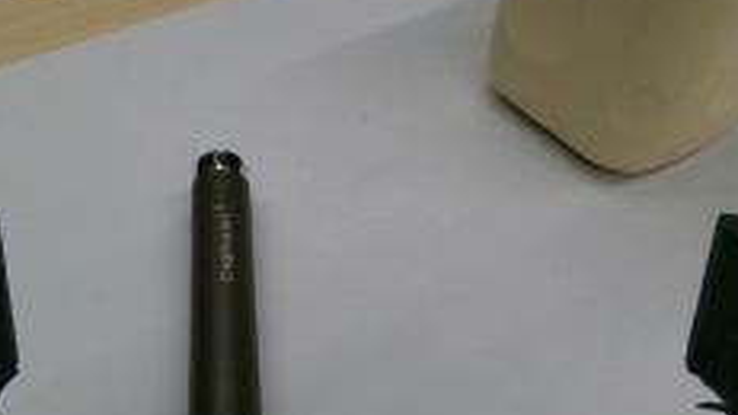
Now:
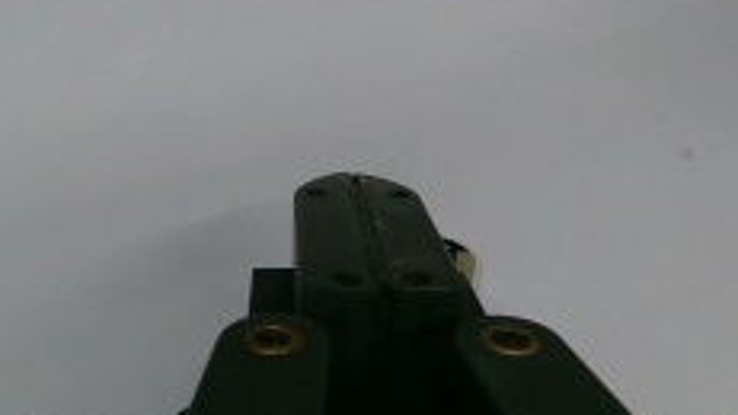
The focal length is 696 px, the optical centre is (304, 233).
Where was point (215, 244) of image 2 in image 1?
[118, 203]
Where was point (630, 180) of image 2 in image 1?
[338, 135]
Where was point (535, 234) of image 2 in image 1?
[290, 166]
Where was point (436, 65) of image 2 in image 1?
[225, 106]
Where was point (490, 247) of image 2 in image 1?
[267, 176]
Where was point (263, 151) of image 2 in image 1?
[136, 159]
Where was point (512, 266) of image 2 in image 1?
[280, 182]
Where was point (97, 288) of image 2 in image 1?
[55, 235]
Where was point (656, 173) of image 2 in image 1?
[351, 130]
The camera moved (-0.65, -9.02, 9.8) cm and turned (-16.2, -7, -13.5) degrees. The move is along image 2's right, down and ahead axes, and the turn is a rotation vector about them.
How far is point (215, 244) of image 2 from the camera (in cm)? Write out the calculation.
Match in image 1: (118, 203)
Lens distortion: small
With the camera's turn undone = (118, 203) rotated by (16.2, 7, 13.5) degrees = (234, -33)
Shift in y = -33 - 244 = -277 px
Pixels from centre = -33 - 233 = -266 px
Depth = (focal length * move down - pixels from centre * move ahead) / shift = (696 * (-9.02) - (-266) * 9.8) / (-277) = (-6277.92 - (-2606.8)) / (-277) = -3671.12 / (-277) = 13.3 cm
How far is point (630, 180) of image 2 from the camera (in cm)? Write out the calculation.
Match in image 1: (338, 135)
Lens distortion: small
With the camera's turn undone = (338, 135) rotated by (16.2, 7, 13.5) degrees = (480, -59)
Shift in y = -59 - 180 = -239 px
Pixels from centre = -59 - 233 = -292 px
Depth = (focal length * move down - pixels from centre * move ahead) / shift = (696 * (-9.02) - (-292) * 9.8) / (-239) = (-6277.92 - (-2861.6)) / (-239) = -3416.32 / (-239) = 14.3 cm
